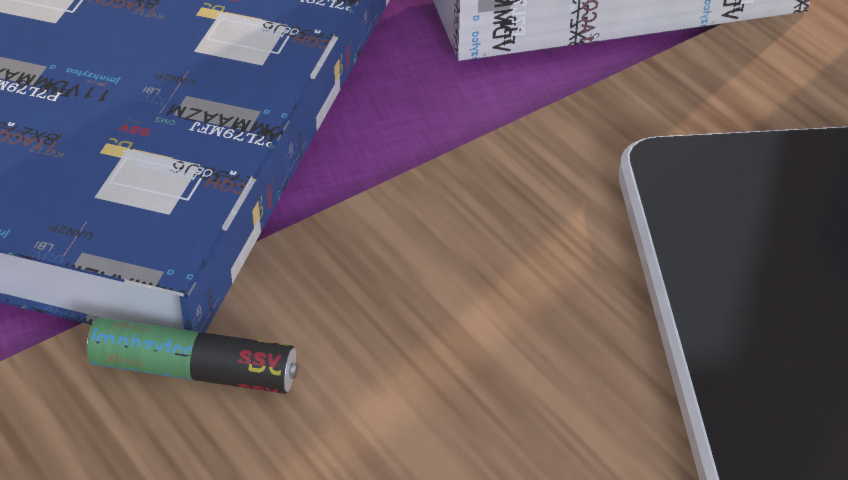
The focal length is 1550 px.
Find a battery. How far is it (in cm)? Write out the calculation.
Position in the image: (192, 355)
Edge pixels: (87, 339), (297, 370)
Apparent size = sqrt((297 - 87)^2 + (370 - 339)^2) = 212 px
True size ≈ 4.6 cm
Distance from the camera = focal length * true size / apparent size = 1550 * 4.6 / 212 = 33.6 cm
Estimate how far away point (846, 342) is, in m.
0.335
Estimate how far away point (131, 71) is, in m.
0.385
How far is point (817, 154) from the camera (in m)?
0.380
